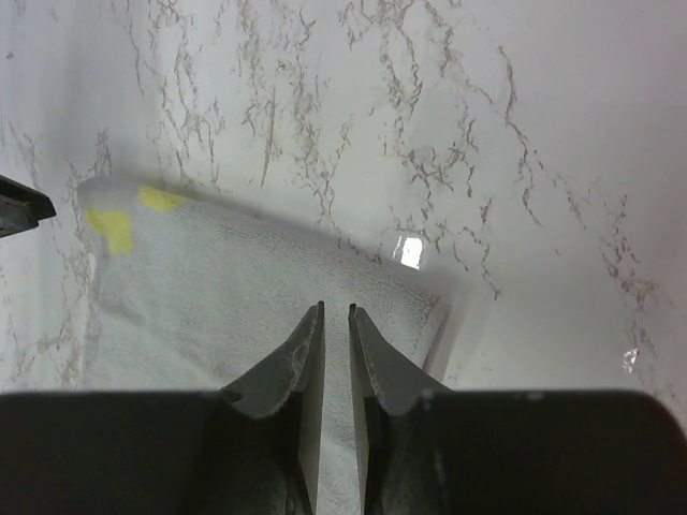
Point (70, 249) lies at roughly 329 mm from the camera.
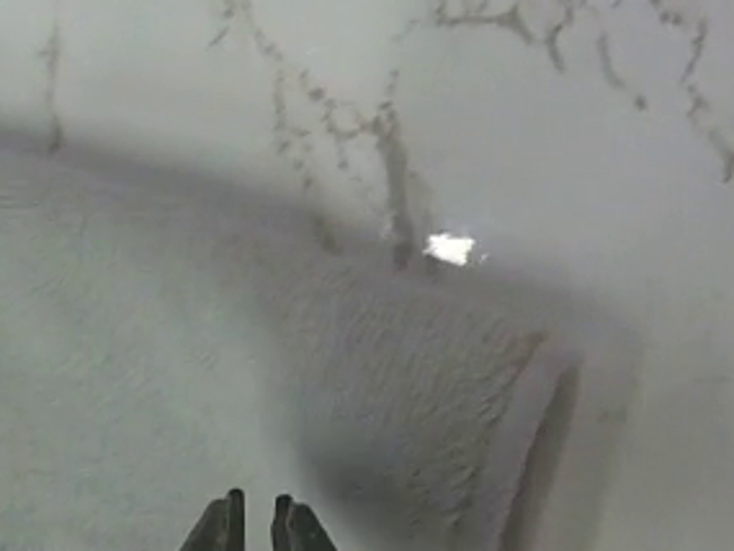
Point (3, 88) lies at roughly 209 mm from the camera.
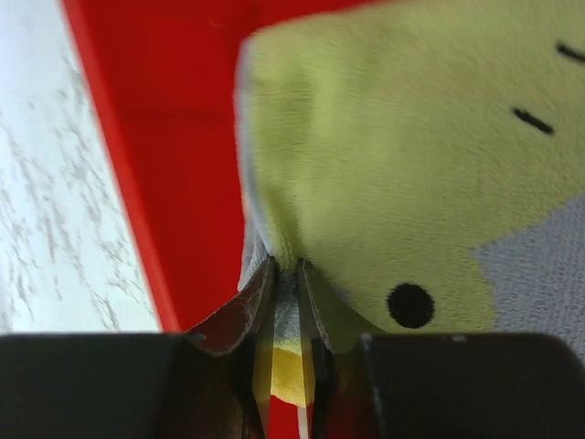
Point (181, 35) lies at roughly 177 mm from the camera.
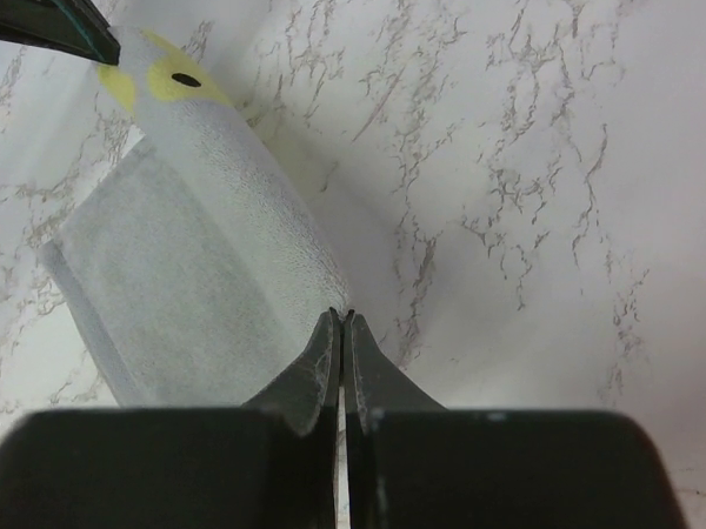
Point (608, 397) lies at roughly 204 mm from the camera.
